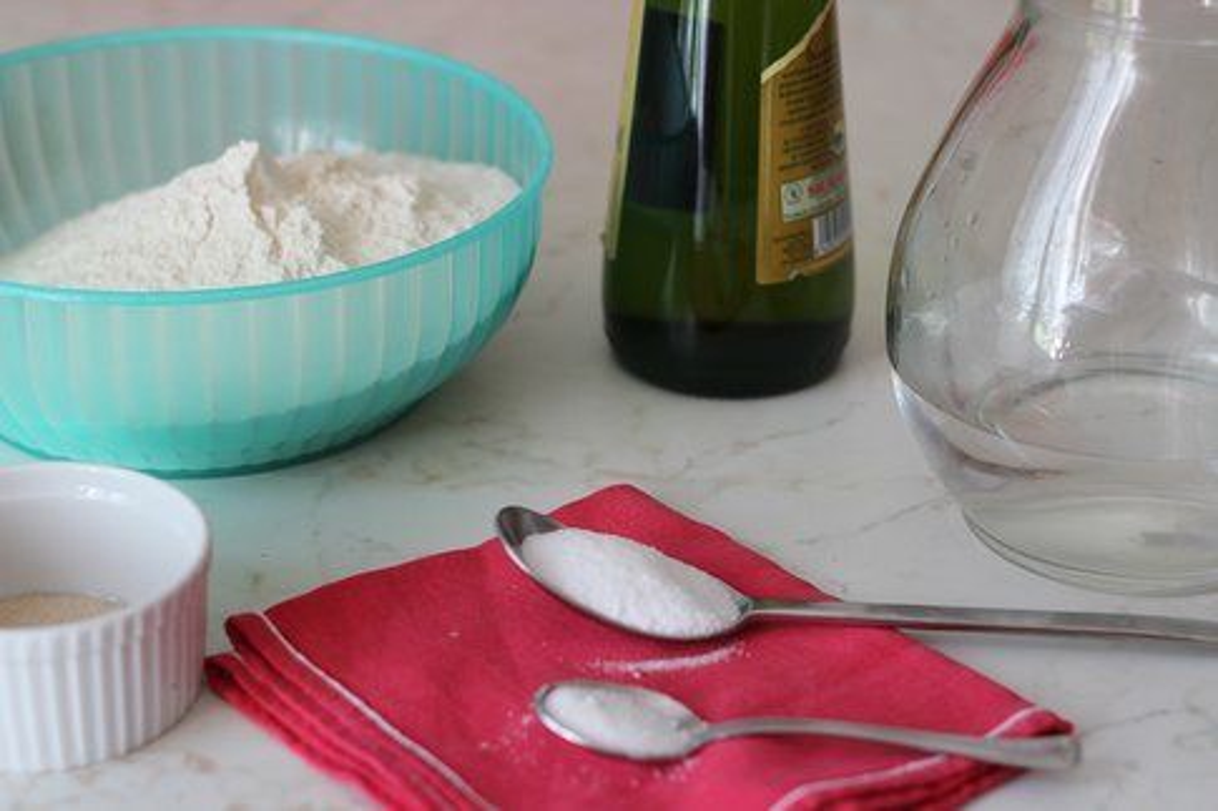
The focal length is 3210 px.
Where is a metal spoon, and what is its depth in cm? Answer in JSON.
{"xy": [689, 731], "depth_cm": 76.4}
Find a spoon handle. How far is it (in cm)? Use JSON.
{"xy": [912, 739], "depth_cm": 75.4}
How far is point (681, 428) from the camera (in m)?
0.941
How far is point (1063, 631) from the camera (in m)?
0.813
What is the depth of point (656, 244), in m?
0.929
